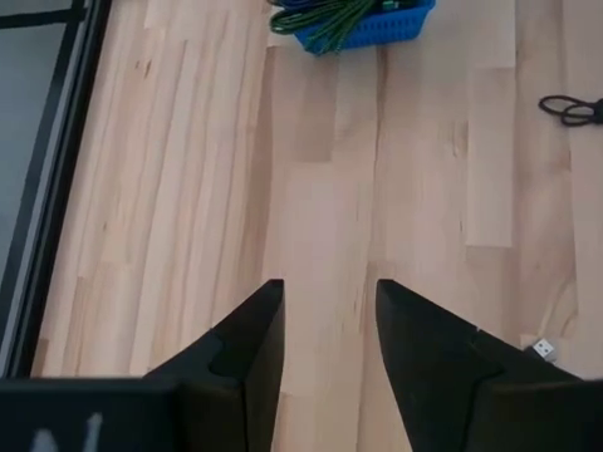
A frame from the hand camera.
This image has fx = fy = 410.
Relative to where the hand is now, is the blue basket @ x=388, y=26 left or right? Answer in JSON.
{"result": "right"}
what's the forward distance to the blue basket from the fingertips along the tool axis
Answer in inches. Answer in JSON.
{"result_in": 14.6}
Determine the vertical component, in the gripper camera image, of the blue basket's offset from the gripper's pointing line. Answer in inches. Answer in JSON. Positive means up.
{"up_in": 4.3}
